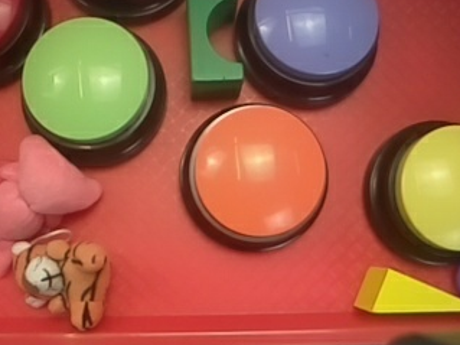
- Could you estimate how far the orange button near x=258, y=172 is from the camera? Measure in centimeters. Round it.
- 25 centimeters.
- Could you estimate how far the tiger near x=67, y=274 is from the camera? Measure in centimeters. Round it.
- 26 centimeters.
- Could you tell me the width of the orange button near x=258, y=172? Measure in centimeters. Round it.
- 8 centimeters.
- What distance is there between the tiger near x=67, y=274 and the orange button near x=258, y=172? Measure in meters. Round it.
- 0.12 meters.
